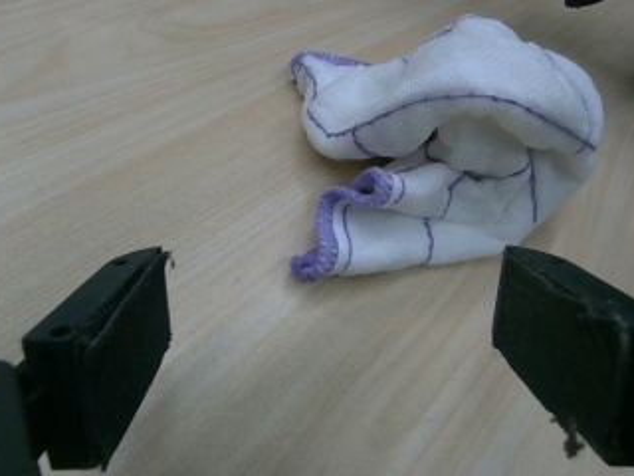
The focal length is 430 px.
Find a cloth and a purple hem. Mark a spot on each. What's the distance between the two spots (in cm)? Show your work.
Cloth: at (478, 108), depth ≈ 12.9 cm
Purple hem: at (367, 193), depth ≈ 14.4 cm
Difference across the image ≈ 4.0 cm
Depth difference = 14.4 − 12.9 = 1.5 cm
Straight-line distance = √(difference across the image² + depth difference²) = √(4.0² + 1.5²) = 4.3 cm
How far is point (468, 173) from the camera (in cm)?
15.6
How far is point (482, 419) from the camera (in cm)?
12.7
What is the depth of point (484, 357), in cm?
14.0
